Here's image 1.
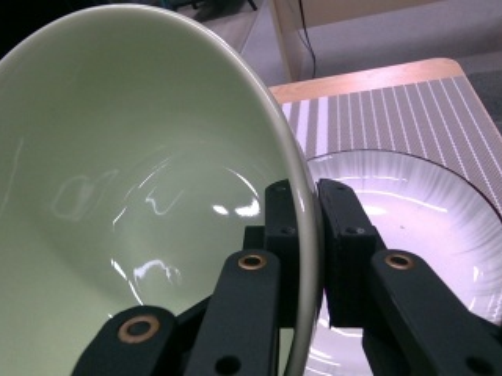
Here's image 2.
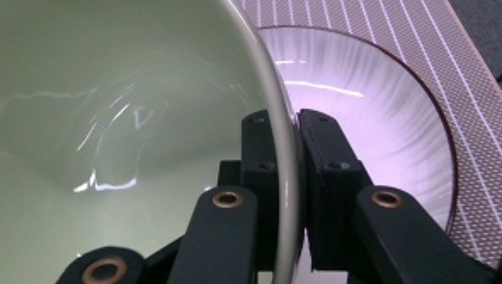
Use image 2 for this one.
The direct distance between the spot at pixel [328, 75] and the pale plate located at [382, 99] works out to 3.5 centimetres.
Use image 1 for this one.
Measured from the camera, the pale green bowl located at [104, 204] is 17.8 centimetres away.
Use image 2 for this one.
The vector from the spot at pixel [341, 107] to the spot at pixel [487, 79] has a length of 8.1 centimetres.
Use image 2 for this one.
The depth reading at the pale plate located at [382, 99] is 18.8 centimetres.
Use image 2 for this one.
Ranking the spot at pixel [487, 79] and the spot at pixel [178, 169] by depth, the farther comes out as the spot at pixel [487, 79].
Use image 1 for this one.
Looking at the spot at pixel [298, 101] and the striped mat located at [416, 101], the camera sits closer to the striped mat located at [416, 101].
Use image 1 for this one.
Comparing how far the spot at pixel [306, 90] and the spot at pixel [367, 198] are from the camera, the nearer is the spot at pixel [367, 198].
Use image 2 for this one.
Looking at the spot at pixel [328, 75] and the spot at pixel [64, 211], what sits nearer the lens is the spot at pixel [64, 211].
